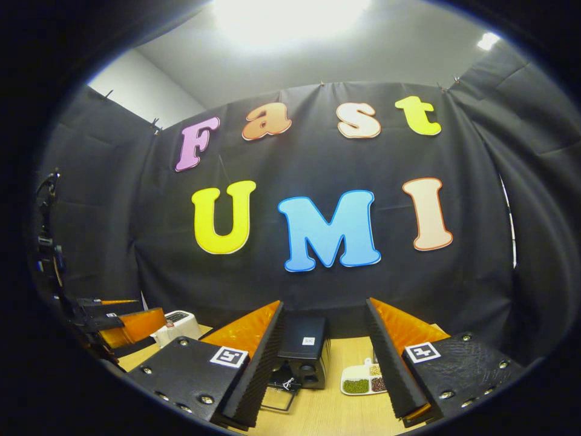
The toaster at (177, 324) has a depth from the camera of 483 mm.
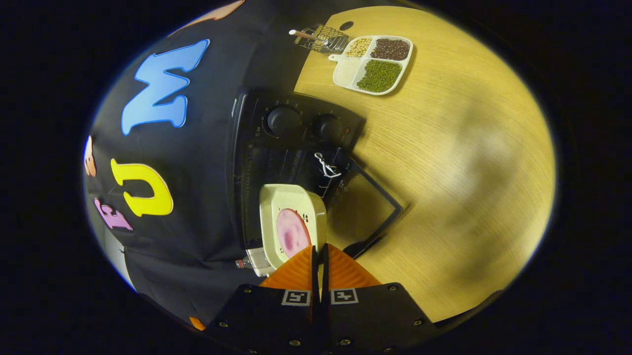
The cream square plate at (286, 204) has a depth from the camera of 194 mm.
